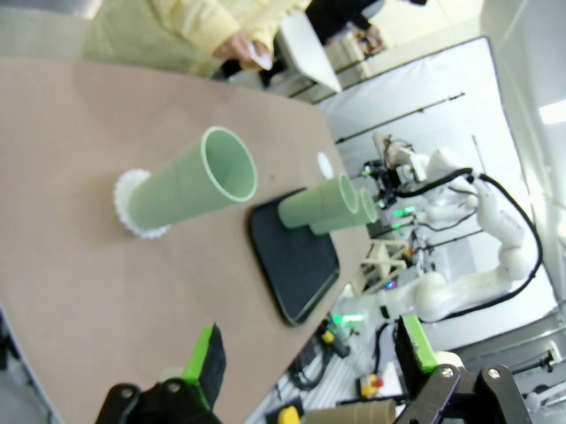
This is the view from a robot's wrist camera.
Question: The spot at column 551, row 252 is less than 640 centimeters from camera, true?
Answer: yep

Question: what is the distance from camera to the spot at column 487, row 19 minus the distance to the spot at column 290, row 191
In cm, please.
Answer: 199.8

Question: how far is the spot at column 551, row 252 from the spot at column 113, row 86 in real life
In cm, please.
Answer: 468.0

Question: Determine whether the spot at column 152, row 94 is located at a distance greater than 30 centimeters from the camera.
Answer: yep

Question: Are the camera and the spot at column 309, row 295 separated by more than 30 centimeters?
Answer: yep

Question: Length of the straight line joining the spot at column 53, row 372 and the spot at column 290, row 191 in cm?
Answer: 63.5

